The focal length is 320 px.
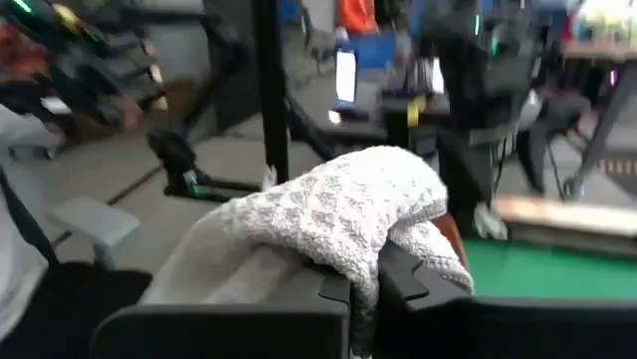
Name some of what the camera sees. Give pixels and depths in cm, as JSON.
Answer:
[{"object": "light grey towel", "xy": [374, 253], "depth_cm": 7.8}]

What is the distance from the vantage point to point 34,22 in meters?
0.39

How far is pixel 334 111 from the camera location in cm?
107.8

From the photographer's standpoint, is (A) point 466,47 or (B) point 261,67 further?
(B) point 261,67

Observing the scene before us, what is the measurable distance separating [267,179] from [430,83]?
1.976 feet

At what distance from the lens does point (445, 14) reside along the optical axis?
0.37m

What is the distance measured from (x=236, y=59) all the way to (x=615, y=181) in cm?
319.6

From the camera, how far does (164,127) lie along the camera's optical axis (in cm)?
63.9

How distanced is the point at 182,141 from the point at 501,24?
58.4 cm

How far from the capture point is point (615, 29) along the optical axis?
1.98 meters

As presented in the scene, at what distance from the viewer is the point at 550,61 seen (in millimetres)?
561

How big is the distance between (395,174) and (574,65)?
293.2 cm

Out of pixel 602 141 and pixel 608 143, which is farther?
pixel 608 143

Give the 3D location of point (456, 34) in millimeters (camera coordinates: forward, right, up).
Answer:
(364, 150, 166)

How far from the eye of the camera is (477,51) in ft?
1.23

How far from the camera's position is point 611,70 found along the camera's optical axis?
6.972 ft

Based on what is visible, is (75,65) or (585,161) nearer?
(75,65)

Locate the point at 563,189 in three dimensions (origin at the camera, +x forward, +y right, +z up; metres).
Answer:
(2.446, 1.838, -0.066)
